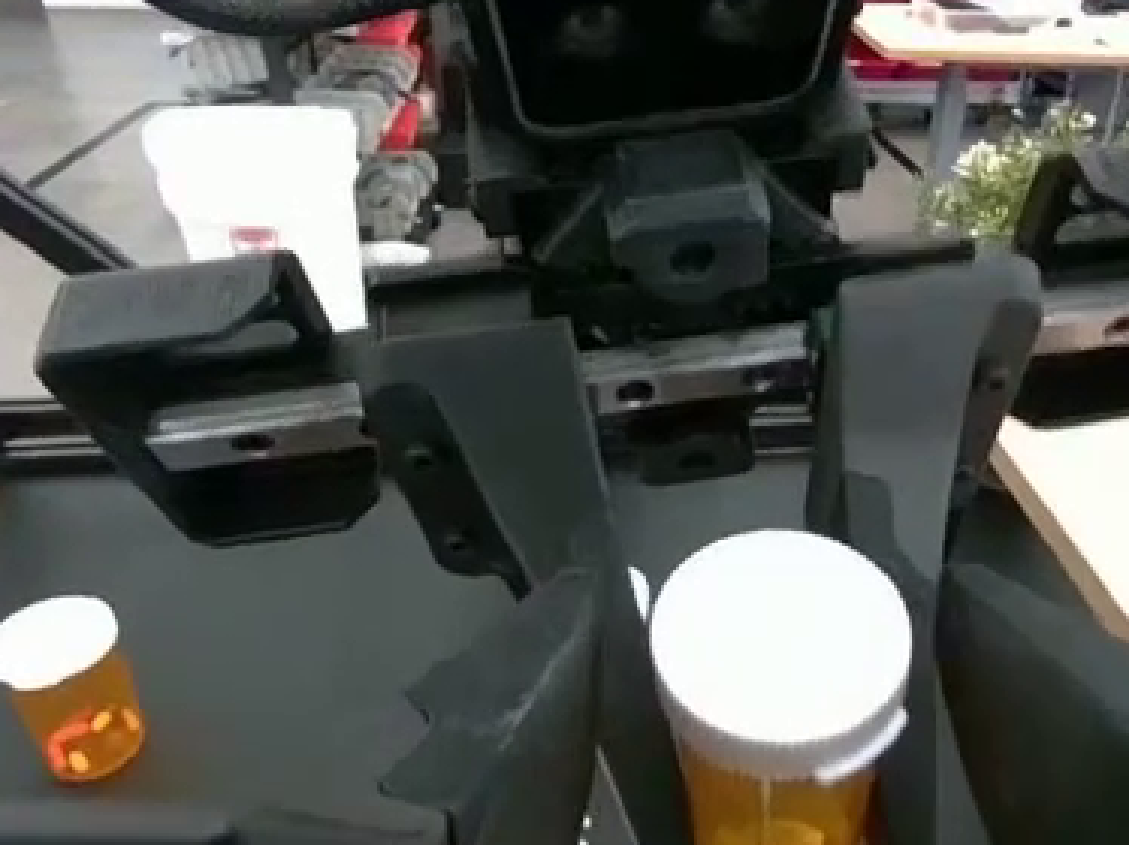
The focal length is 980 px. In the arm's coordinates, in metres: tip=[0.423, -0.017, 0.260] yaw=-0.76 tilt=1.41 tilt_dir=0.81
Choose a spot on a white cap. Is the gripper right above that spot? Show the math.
White cap: at (780, 626)
Where the gripper would land: (769, 601)
Offset right in the picture: about 0.000 m
Offset up in the picture: about -0.008 m
Picture right, in the arm's axes = (cos(yaw), sin(yaw)) = (cos(-0.76), sin(-0.76)) = (0.725, -0.689)
Picture up, in the arm's axes = (-sin(yaw), cos(yaw)) = (0.689, 0.725)
Move = offset right * picture right + offset up * picture up = 0.000 * (0.725, -0.689) + (-0.008) * (0.689, 0.725) = (-0.006, -0.006) m
Target = tip + move = (0.423, -0.017) + (-0.006, -0.006) = (0.417, -0.023) m
Distance to move = sqrt((-0.006)^2 + (-0.006)^2) = 0.008 m
Lined up (within 0.02 m)? 0.008 < 0.02, so yes
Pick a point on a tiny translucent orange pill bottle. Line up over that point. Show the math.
Tiny translucent orange pill bottle: at (55, 662)
Where the gripper would land: (769, 601)
Offset right in the picture: about -0.252 m
Offset up in the picture: about 0.200 m (measured in the arm's xy plane; from this camera angle, the point appears below the landing spot)
Picture right, in the arm's axes = (cos(yaw), sin(yaw)) = (cos(-0.76), sin(-0.76)) = (0.725, -0.689)
Picture up, in the arm's axes = (-sin(yaw), cos(yaw)) = (0.689, 0.725)
Move = offset right * picture right + offset up * picture up = -0.252 * (0.725, -0.689) + 0.200 * (0.689, 0.725) = (-0.045, 0.319) m
Target = tip + move = (0.423, -0.017) + (-0.045, 0.319) = (0.378, 0.302) m
Distance to move = sqrt((-0.045)^2 + 0.319^2) = 0.322 m
Lined up before moving (within 0.02 m)? 0.322 >= 0.02, so no
